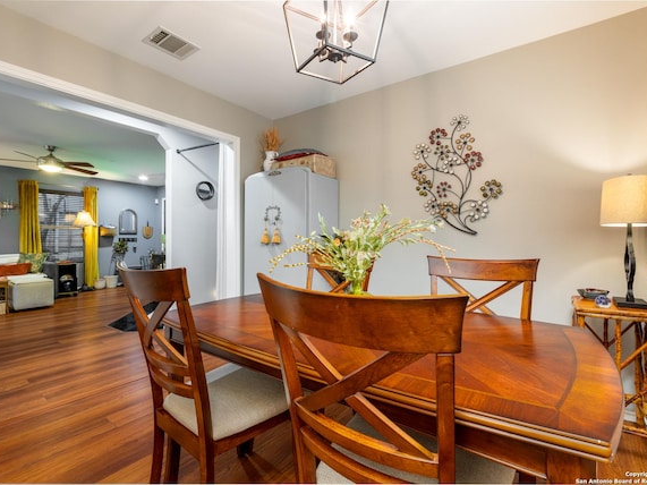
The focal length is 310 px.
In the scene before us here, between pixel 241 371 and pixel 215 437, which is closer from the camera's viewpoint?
pixel 215 437

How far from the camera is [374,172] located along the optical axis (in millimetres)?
3023

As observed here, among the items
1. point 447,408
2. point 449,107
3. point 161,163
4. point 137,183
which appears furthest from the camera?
point 137,183

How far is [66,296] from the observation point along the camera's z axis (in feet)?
19.4

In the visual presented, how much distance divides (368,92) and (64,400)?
11.6 ft

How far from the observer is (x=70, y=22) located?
198cm

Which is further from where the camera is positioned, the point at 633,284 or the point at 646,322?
the point at 633,284

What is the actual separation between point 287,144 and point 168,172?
1.61 meters

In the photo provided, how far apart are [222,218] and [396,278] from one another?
1.92 m

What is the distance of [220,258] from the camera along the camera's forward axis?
3.28 meters

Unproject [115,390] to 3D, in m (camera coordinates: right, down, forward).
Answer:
(-1.55, 1.10, 2.23)

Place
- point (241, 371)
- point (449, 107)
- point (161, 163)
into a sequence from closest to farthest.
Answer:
point (241, 371) → point (449, 107) → point (161, 163)

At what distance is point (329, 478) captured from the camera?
82cm

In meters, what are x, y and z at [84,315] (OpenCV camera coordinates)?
(-3.55, 1.08, 4.42)

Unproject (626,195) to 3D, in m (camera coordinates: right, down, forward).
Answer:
(1.55, -0.24, 1.66)

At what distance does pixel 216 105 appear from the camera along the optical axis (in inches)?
121

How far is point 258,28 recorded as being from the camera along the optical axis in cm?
213

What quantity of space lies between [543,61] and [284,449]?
307 centimetres

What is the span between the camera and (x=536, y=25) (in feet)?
7.10

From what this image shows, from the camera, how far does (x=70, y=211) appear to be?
678cm

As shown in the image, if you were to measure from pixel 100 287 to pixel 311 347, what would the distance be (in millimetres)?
8174

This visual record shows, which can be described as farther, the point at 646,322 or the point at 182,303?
the point at 646,322

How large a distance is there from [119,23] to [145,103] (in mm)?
592
